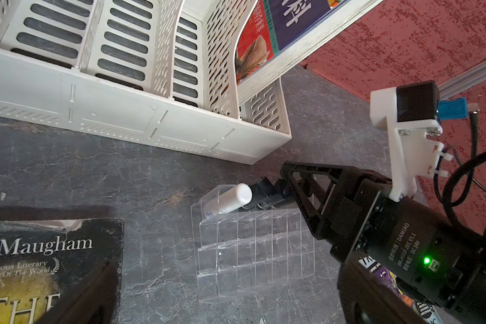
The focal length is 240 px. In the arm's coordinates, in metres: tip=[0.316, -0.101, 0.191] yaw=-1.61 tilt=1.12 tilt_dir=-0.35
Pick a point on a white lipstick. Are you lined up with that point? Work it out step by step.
White lipstick: at (231, 197)
Spot straight below the gripper: (125, 289)
Error right in the picture ≈ 0.062 m
Error up in the picture ≈ 0.066 m
Picture right, in the arm's axes = (cos(yaw), sin(yaw)) = (cos(-1.61), sin(-1.61)) = (-0.039, -0.999)
Picture up, in the arm's axes = (-sin(yaw), cos(yaw)) = (0.999, -0.039)
Move = error right × picture right + error up × picture up = 0.062 × (-0.039, -0.999) + 0.066 × (0.999, -0.039) = (0.064, -0.065) m
New position = tip + move = (0.316, -0.101) + (0.064, -0.065) = (0.380, -0.166) m
Distance to move = √(0.064² + (-0.065)²) = 0.091 m
Lined up (within 0.02 m)? 0.091 ≥ 0.02, so no
